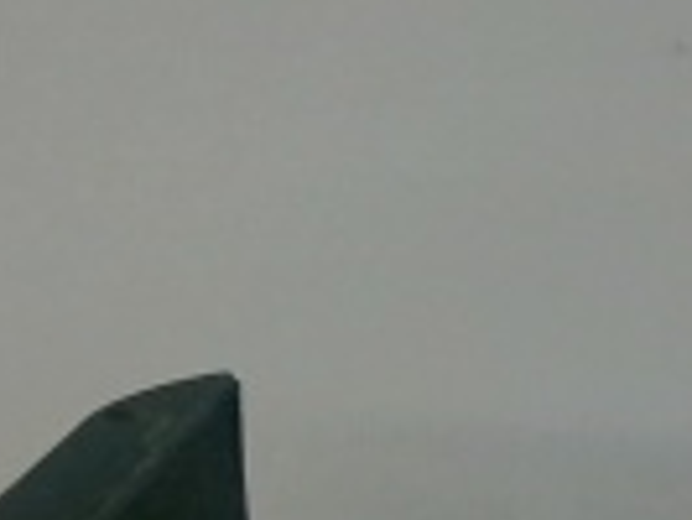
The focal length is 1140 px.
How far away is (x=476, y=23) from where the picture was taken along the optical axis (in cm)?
24.6

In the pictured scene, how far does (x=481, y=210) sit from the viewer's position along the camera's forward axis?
21.0cm

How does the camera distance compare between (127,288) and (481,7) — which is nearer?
(127,288)

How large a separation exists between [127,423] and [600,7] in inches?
6.91

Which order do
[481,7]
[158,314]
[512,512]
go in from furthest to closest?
[481,7]
[158,314]
[512,512]

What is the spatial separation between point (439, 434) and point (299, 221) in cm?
5.9

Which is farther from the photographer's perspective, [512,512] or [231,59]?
[231,59]

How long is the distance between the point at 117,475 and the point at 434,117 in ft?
0.52

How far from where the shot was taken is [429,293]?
7.88 inches

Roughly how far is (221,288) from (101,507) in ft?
0.46

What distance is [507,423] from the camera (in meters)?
0.18

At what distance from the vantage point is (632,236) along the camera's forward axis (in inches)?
7.70

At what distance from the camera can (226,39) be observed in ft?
0.87

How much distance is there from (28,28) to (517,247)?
0.474 ft

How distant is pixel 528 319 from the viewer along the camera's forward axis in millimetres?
190

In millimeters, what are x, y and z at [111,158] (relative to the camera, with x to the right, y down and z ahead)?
(-46, -20, 249)

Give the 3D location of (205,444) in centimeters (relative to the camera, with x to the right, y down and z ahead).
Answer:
(-1.1, 1.5, 9.1)

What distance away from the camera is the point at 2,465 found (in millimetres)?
203

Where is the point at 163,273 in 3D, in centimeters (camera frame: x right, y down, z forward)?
(-3.3, 0.3, 22.2)

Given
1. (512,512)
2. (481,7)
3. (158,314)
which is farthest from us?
(481,7)

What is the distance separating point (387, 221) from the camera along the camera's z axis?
0.21 meters
